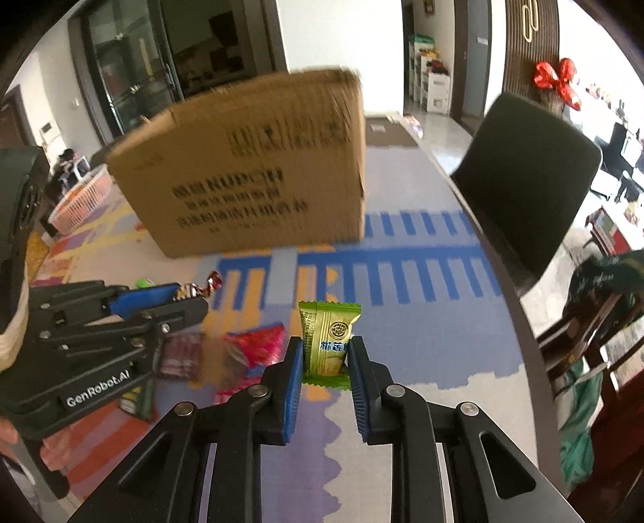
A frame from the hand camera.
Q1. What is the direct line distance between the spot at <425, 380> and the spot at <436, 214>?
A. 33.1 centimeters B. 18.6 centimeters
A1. B. 18.6 centimeters

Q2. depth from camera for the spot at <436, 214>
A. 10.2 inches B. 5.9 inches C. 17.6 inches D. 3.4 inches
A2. A. 10.2 inches

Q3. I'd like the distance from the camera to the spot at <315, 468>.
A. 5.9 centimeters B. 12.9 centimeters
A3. B. 12.9 centimeters

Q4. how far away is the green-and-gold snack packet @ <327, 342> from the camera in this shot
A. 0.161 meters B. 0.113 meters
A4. B. 0.113 meters

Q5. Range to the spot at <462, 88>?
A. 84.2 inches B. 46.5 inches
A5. A. 84.2 inches

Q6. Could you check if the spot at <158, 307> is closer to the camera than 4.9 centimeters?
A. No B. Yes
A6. A. No

